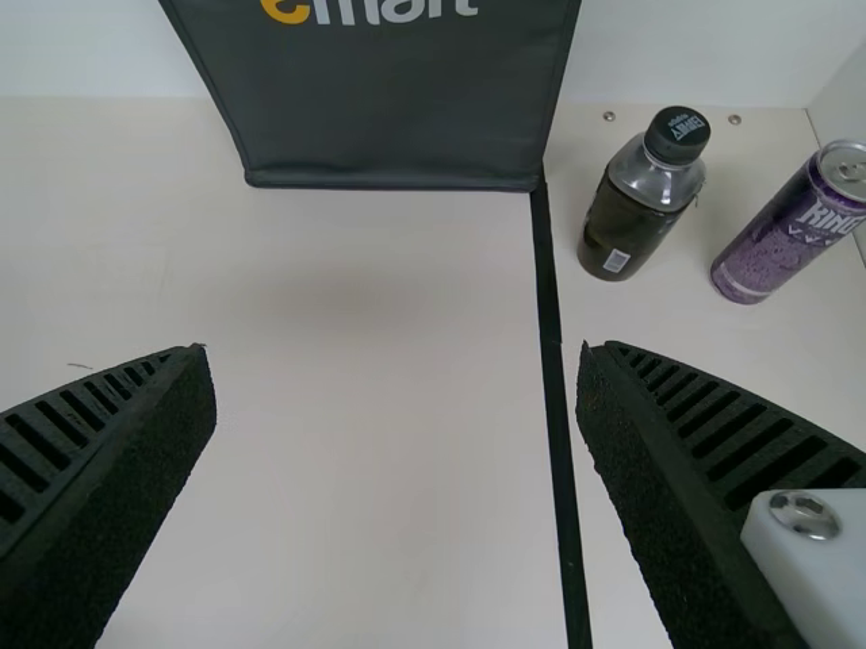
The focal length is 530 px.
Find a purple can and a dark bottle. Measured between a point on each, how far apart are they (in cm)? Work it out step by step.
Purple can: at (792, 237), depth ~ 40.1 cm
Dark bottle: at (643, 203), depth ~ 39.4 cm
Gap across the image ~ 12.0 cm
Depth gap = 40.1 - 39.4 = 0.7 cm
Straight-line distance = sqrt(gap across the image**2 + depth gap**2) = sqrt(12.0**2 + 0.7**2) = 12.0 cm
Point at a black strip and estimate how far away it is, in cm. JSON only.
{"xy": [554, 380], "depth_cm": 45.8}
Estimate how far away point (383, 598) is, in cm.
38.5
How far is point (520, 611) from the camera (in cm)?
38.3
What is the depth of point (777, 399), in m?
0.456
